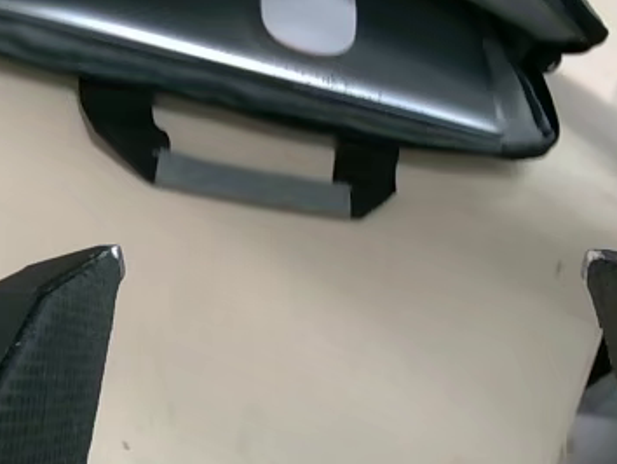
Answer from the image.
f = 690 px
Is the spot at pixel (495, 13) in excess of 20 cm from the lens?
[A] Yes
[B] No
A

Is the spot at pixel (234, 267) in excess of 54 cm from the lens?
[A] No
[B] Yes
A

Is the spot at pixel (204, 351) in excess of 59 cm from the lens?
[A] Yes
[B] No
B

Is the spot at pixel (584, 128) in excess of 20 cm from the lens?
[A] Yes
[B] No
A

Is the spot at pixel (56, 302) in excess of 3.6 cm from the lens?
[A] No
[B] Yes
B

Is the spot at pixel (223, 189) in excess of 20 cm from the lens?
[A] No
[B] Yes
B

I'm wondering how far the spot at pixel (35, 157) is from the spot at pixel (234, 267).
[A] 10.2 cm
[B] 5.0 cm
A

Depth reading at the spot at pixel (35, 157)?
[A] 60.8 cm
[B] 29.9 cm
B

